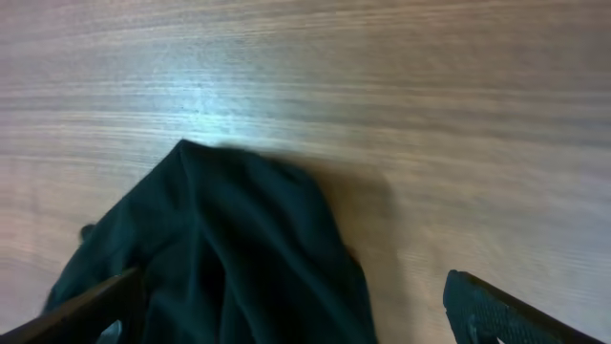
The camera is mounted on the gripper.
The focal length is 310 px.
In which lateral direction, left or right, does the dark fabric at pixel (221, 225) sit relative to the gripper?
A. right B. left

B

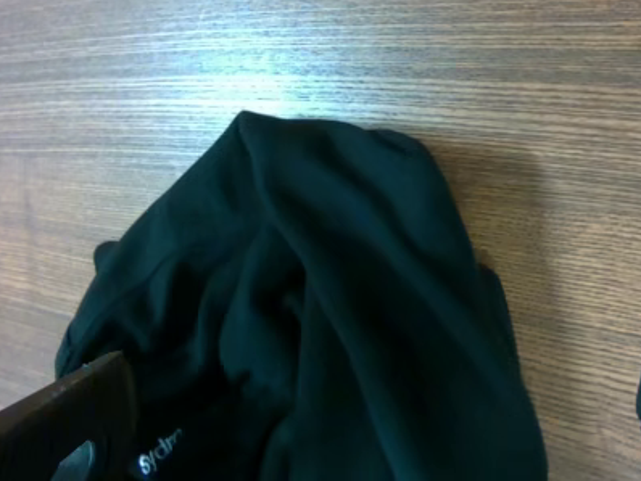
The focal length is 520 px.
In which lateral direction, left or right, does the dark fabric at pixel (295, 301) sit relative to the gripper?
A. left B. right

A

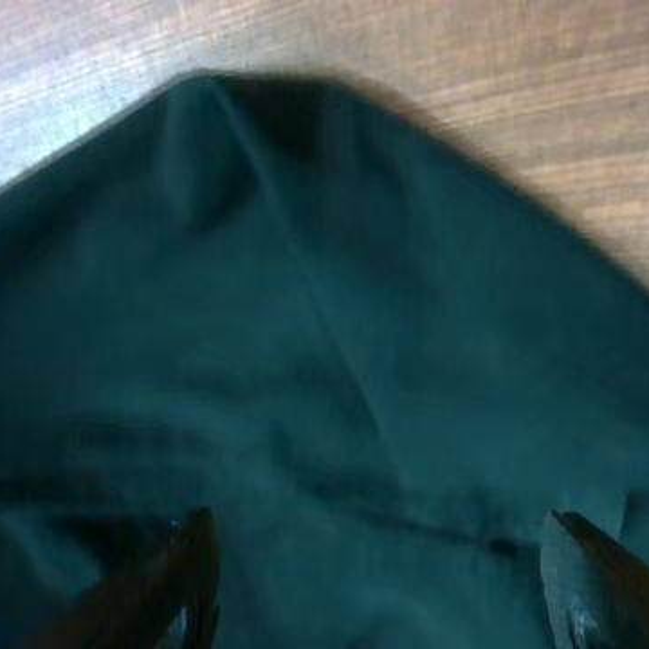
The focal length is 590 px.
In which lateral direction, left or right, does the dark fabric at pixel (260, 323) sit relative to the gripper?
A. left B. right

A

